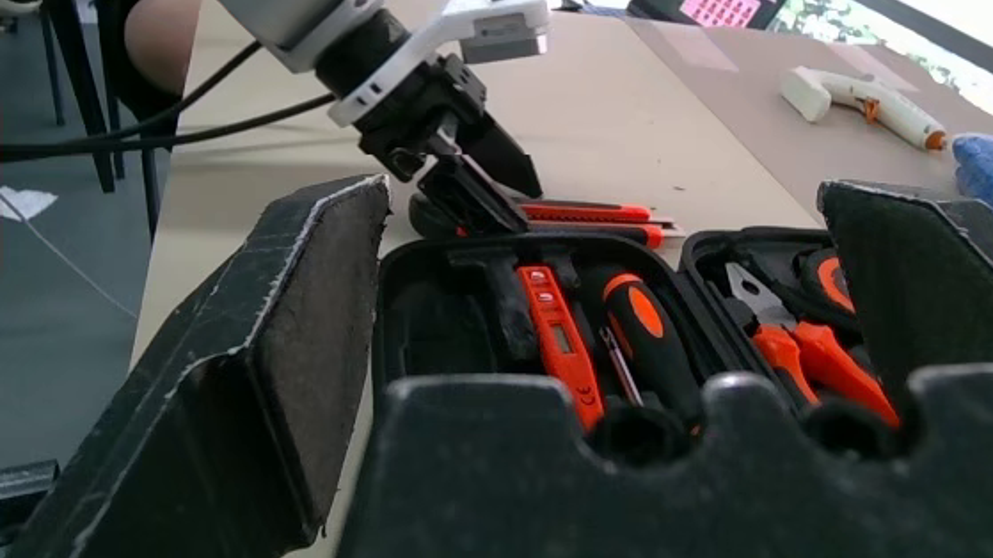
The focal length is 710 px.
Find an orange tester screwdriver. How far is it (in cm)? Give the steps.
Position in the image: (565, 358)
Edges: (541, 354), (582, 337)
Apparent size = sqrt((582 - 541)^2 + (354 - 337)^2) = 44 px
True size: about 1.9 cm
Distance from the camera = focal length * true size / apparent size = 710 * 1.9 / 44 = 30.7 cm
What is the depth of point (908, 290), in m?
0.080
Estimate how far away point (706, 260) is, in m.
0.371
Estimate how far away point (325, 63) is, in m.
0.324
